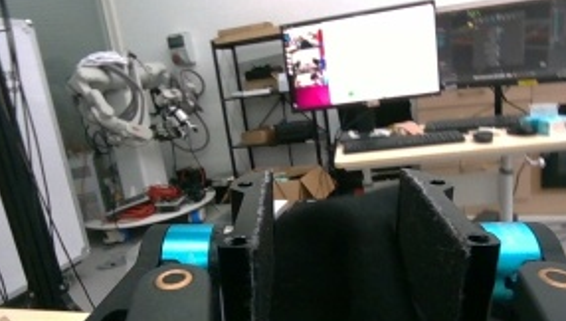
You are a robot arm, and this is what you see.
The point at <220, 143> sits 3.56m from the camera.
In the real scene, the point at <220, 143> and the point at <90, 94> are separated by 1.11m, point to point.
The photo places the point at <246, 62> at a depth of 3.43m.
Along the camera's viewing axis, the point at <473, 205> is 1.90m out.
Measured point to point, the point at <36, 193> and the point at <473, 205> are 1.73m apart.
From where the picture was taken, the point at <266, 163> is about 3.53m away.
